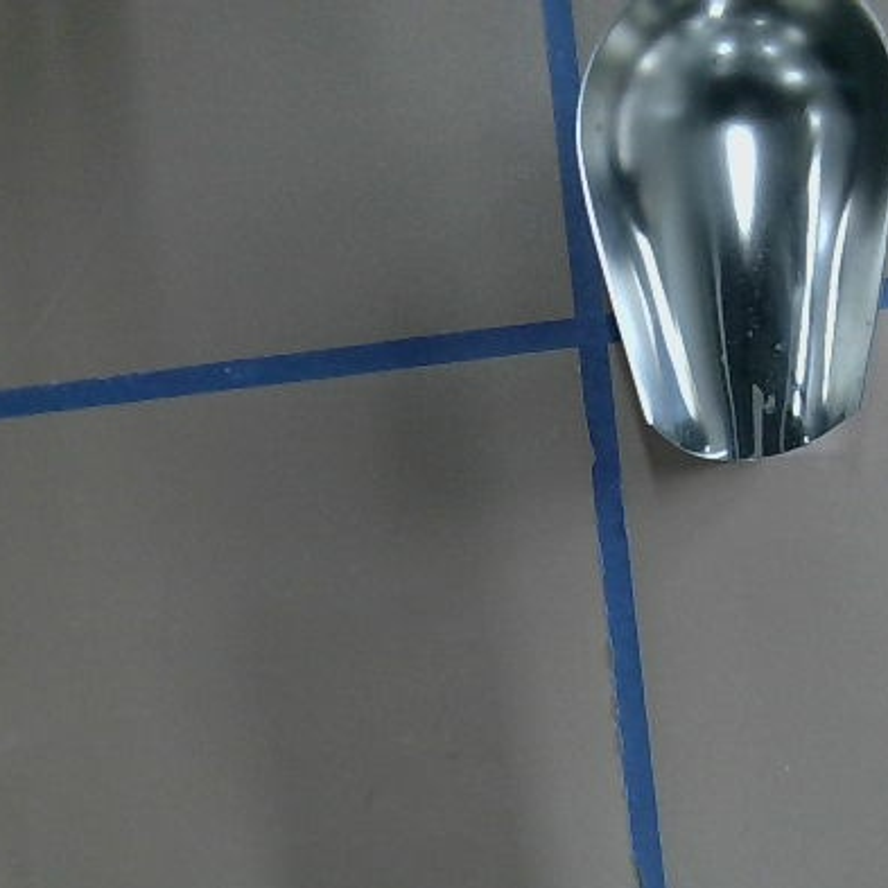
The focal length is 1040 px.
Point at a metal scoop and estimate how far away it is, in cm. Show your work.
Location: (737, 118)
Opposite edges: (595, 230), (886, 230)
Span in the image = 886 − 595 = 291 px
Physical span ≈ 8.9 cm
Depth = focal length × physical span / span in the image = 1040 × 8.9 / 291 = 31.8 cm
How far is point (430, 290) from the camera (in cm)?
36.0
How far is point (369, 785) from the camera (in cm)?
36.0
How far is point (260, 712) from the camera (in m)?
0.363
